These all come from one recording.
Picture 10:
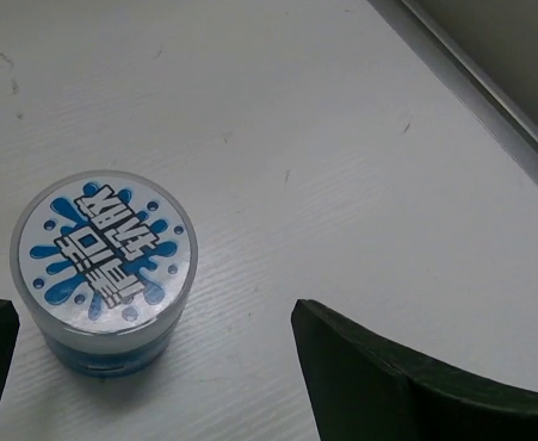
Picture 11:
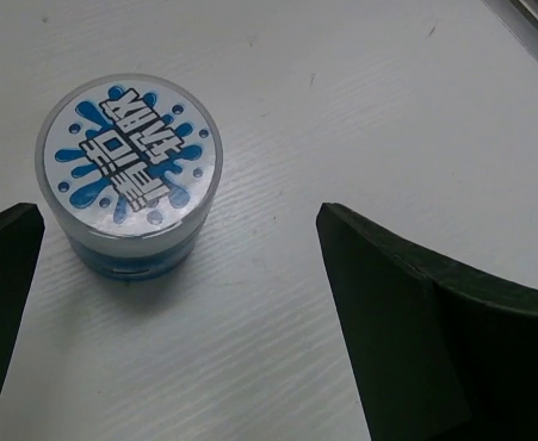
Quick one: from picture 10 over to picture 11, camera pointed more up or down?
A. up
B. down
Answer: B.
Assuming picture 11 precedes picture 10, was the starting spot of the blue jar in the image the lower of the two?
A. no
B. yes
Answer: A.
